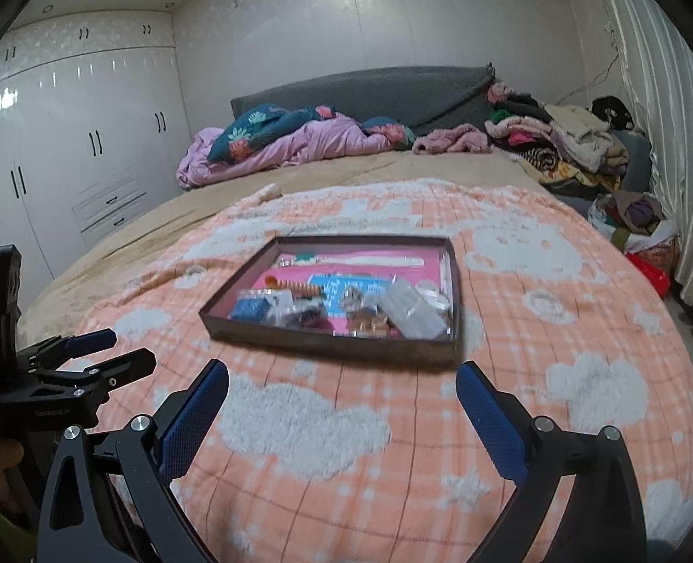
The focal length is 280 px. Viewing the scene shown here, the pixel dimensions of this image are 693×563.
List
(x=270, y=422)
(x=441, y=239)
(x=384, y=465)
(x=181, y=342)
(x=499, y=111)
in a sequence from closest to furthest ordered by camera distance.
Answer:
1. (x=384, y=465)
2. (x=270, y=422)
3. (x=181, y=342)
4. (x=441, y=239)
5. (x=499, y=111)

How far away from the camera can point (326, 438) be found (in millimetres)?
217

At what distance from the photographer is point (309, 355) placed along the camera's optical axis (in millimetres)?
294

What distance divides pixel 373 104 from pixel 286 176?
1.079 metres

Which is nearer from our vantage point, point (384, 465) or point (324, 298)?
point (384, 465)

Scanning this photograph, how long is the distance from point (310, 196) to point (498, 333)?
27.74 inches

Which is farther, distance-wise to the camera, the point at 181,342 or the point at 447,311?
the point at 181,342

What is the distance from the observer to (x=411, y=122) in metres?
1.770

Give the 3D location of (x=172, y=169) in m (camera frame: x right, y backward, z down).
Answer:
(-1.745, -2.287, -1.139)

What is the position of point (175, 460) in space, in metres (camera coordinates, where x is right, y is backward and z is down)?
(-0.050, -0.059, 0.053)

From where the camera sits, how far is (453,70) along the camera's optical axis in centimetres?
155.6

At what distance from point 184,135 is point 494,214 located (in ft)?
10.015

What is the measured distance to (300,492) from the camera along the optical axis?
0.576 feet

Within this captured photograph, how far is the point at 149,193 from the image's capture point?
2.066 m

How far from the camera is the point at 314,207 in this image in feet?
2.379

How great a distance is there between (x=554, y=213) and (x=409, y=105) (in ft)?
5.373

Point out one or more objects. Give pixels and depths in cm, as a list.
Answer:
- shallow dark tray (331,340): 27.3 cm
- blue card (248,308): 30.4 cm

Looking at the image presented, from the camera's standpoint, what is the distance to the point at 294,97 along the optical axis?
1906 millimetres
